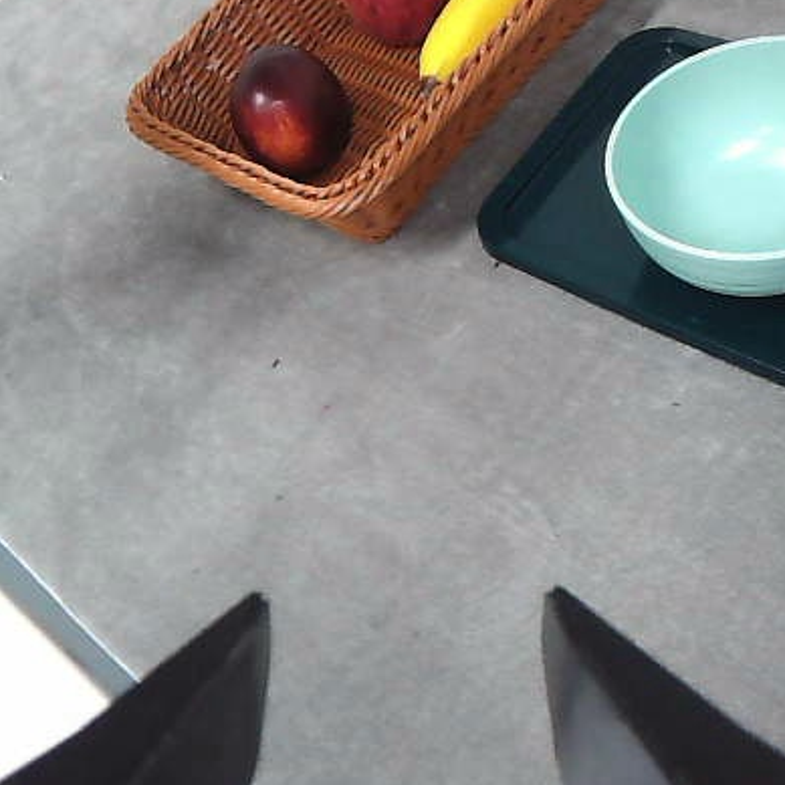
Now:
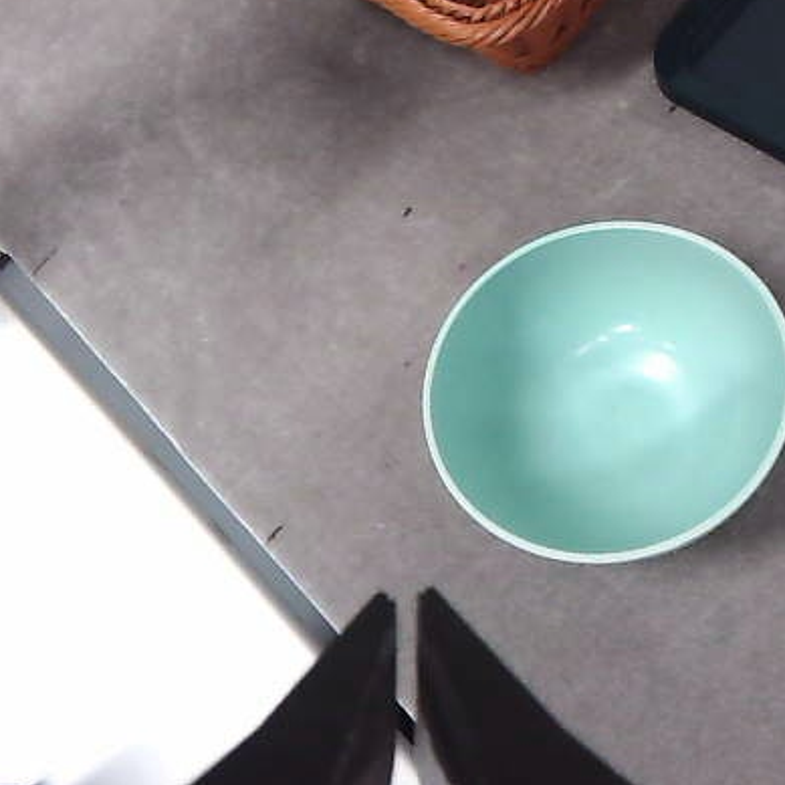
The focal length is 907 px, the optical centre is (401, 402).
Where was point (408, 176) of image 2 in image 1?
[275, 333]
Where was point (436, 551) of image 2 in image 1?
[311, 670]
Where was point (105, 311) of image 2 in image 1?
out of view
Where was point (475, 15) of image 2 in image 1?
[320, 193]
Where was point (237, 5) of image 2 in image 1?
[118, 200]
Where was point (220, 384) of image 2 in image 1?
[101, 533]
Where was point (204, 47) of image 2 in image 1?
[88, 236]
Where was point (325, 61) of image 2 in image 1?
[198, 242]
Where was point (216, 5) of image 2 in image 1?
[99, 201]
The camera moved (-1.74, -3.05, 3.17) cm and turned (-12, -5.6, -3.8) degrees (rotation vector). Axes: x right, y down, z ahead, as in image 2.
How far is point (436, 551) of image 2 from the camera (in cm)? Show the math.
Same point in image 1: (311, 670)
Lens distortion: small
Without the rotation = (311, 670) rotated by (12, 5.6, 3.8) degrees = (391, 469)
Shift in y = 469 - 551 = -82 px
Pixels from centre = 469 - 402 = 67 px
Depth = (focal length * move down - pixels from centre * move ahead) / shift = (907 * (-3.05) - 67 * 3.17) / (-82) = (-2766.35 - 212.39) / (-82) = -2978.74 / (-82) = 36.3 cm
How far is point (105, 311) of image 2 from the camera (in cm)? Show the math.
Same point in image 1: out of view, so can't triangulate
Depth ≈ 46.0 cm
